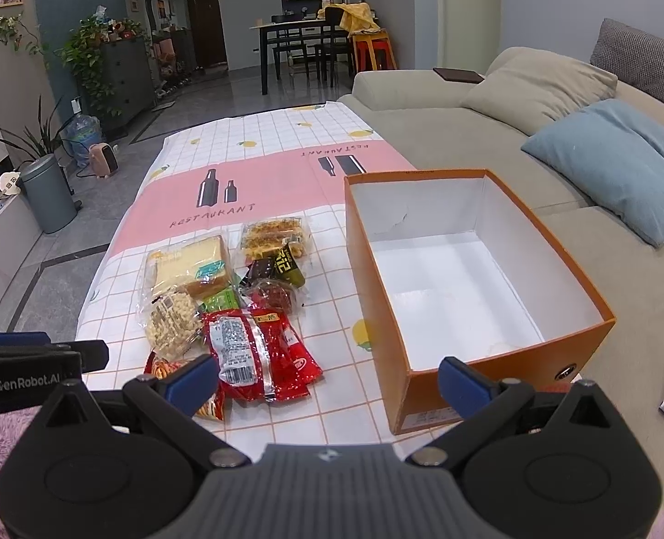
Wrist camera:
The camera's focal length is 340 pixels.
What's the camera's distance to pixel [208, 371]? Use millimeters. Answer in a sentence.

In camera coordinates, pixel [208, 371] has a depth of 114 millimeters.

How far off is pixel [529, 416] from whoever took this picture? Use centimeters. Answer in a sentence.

Pixel [529, 416] sits 7.4 centimeters from the camera.

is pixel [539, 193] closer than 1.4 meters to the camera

yes

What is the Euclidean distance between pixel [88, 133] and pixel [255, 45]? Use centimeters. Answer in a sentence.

The distance from pixel [88, 133] to pixel [255, 45] is 311.4 centimeters.

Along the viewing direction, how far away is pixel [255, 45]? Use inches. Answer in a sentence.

The z-distance from the camera to pixel [255, 45] is 162.1 inches.

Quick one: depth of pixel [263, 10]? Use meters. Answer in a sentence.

The distance between the lens and pixel [263, 10] is 3.792 meters.

